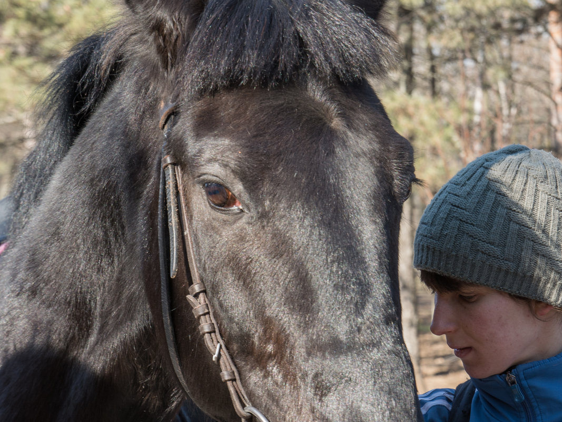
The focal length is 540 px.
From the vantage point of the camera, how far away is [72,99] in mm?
2232

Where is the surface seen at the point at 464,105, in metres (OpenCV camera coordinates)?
(2.35, -1.35, 6.93)

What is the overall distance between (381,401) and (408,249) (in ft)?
32.0

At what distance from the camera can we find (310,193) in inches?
58.3

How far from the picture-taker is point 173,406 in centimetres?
210

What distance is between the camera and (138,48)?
2.02 meters

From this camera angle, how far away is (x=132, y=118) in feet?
6.36

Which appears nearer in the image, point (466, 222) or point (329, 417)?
point (329, 417)

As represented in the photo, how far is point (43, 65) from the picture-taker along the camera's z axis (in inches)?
384

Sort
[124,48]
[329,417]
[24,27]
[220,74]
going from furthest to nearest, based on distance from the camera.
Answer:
[24,27], [124,48], [220,74], [329,417]

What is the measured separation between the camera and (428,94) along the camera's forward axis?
11674 millimetres

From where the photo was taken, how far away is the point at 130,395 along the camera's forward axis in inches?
78.5

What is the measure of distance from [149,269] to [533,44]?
13.7m

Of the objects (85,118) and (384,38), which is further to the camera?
(85,118)

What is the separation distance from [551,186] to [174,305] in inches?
51.4

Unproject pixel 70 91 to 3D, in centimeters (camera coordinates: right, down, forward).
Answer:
(-86, -49, 222)

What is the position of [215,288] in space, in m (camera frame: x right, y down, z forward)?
(-0.20, 0.23, 1.63)

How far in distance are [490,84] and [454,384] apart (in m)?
6.02

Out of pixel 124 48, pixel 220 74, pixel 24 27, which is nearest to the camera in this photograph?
pixel 220 74

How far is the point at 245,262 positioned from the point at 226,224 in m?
0.13

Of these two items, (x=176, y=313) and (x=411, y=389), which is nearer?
(x=411, y=389)

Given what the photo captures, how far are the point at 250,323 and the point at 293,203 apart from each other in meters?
0.37

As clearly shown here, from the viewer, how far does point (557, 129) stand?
9.38 metres
